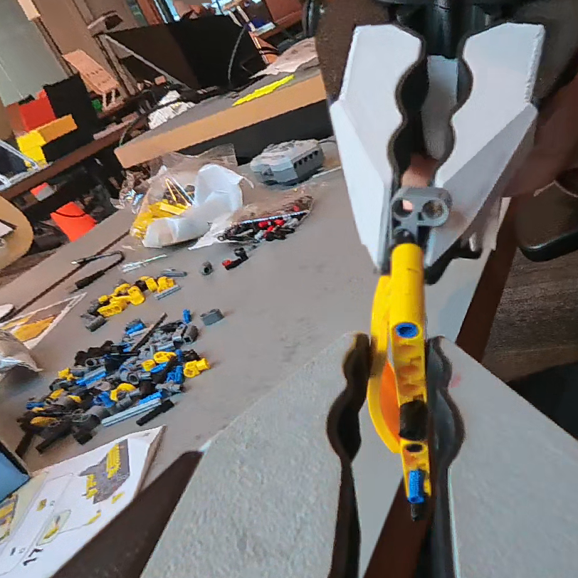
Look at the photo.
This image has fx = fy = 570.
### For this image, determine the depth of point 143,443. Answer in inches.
That's 12.9 inches.

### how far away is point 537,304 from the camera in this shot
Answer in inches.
The camera is 58.4 inches from point 537,304.

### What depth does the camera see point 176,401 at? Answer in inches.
Somewhere near 14.4 inches.

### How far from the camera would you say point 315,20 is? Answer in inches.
It's roughly 43.2 inches from the lens.

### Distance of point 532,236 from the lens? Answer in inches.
Point 532,236 sits about 14.1 inches away.

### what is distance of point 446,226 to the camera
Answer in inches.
Its depth is about 6.3 inches.

